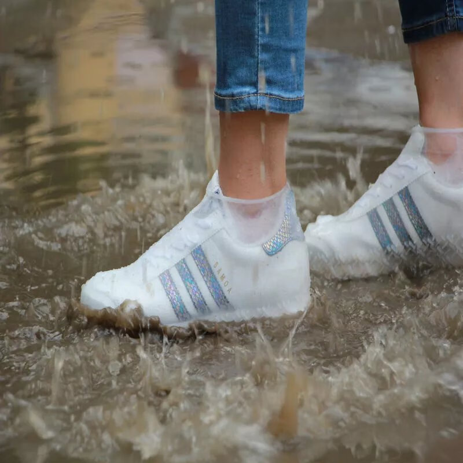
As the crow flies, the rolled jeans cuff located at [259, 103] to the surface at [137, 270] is one foot.
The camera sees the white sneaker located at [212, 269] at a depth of five feet.
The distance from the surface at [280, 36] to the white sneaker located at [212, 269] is one foot.
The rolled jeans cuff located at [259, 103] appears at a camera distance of four feet.
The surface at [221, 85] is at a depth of four feet.
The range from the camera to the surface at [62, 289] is five feet.
